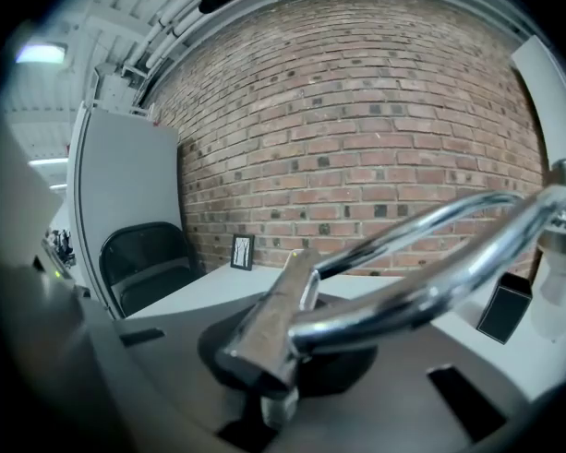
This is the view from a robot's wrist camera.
The surface at (394, 214) and the surface at (382, 268) sit about 0.193 m from each other.
Along the camera's viewing axis, the surface at (313, 125) is 0.419 m out.
As far as I can tell, the surface at (337, 134) is 0.396 m from the camera.
For the surface at (231, 265) versus the surface at (382, 268), the deeper object is the surface at (231, 265).
Of the two, the surface at (264, 244) and the surface at (394, 214), the one nearest the camera is the surface at (394, 214).
The Euclidean distance from the surface at (320, 244) to the surface at (337, 134) measures 0.393 m.
The estimated depth of the surface at (320, 244) from the camera is 0.494 m.
